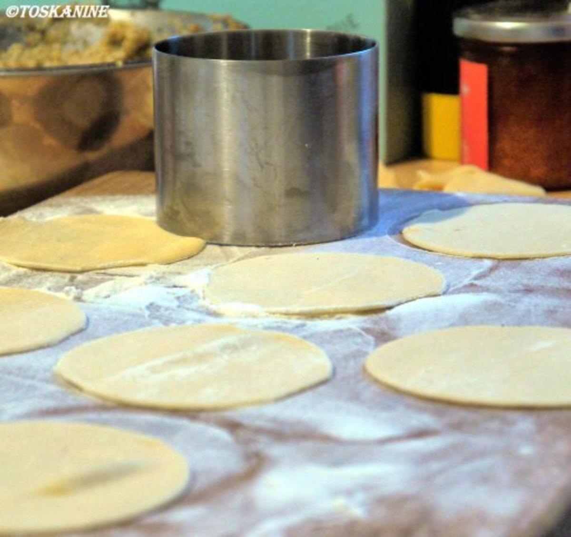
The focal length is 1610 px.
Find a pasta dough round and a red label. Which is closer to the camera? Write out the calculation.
Pasta dough round: pixel (194, 368), depth ≈ 47.8 cm
Red label: pixel (474, 113), depth ≈ 74.6 cm
Compare the depths: 47.8 < 74.6
Closer: pasta dough round
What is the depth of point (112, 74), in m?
0.644
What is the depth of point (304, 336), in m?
0.501
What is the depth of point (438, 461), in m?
0.431
